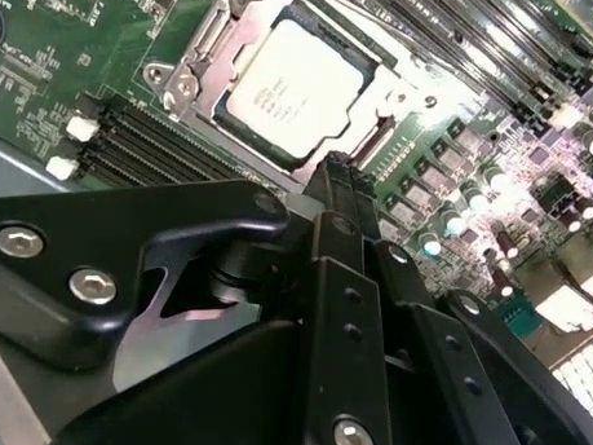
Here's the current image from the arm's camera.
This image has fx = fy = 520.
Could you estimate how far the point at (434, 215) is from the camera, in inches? about 9.1 in
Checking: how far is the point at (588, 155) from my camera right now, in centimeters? about 21.5 cm
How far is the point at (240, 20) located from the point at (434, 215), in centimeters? about 11.7 cm
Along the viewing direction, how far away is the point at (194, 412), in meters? about 0.064 m
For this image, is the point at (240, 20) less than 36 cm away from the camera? yes
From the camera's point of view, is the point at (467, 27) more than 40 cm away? no
